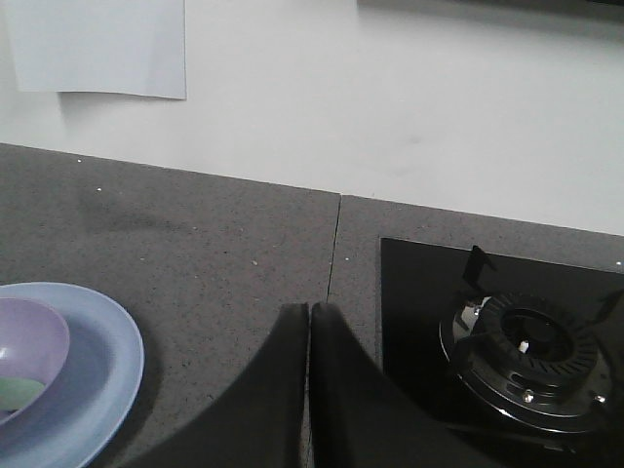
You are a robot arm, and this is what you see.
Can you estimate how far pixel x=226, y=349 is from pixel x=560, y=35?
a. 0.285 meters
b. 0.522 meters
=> b.
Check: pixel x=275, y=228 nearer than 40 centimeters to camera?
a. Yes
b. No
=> b.
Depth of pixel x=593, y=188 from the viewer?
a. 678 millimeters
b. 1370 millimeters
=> a.
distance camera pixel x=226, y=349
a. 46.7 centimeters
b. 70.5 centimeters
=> a.
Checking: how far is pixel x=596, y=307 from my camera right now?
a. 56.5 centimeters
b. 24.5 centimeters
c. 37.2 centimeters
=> a.
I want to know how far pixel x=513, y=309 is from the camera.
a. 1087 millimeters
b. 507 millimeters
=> b.
